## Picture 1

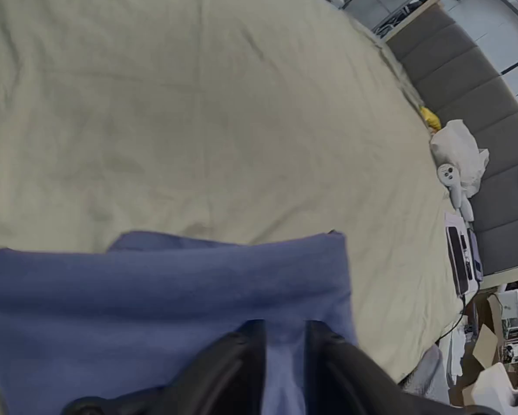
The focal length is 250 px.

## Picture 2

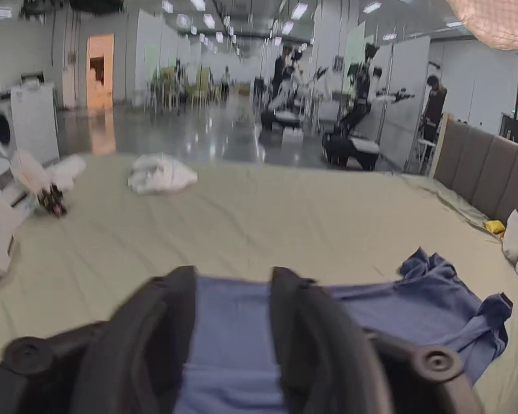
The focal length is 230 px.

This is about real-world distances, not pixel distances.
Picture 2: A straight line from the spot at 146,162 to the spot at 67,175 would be 0.32 meters long.
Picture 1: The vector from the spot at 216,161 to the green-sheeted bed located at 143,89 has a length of 0.10 meters.
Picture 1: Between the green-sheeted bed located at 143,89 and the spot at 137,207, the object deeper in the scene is the green-sheeted bed located at 143,89.
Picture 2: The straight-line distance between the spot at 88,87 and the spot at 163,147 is 5.00 meters.
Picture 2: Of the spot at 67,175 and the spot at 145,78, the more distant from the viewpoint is the spot at 145,78.
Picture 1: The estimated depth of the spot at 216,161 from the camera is 0.21 meters.
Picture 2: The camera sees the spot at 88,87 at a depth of 4.90 meters.
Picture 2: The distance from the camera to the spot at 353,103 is 2.44 meters.
